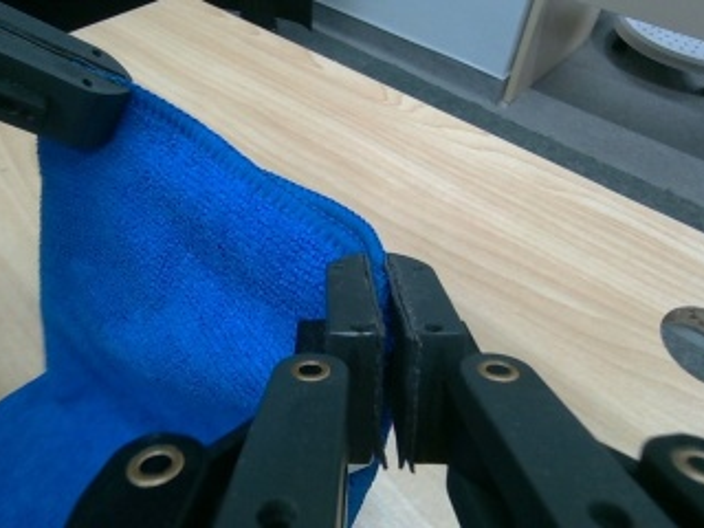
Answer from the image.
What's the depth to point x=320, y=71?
41.0 centimetres
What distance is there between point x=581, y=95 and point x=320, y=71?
135.5 centimetres
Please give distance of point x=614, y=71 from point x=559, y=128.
42.6 centimetres
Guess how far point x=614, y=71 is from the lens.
159.3 centimetres
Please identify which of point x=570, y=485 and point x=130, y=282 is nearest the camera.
Point x=570, y=485
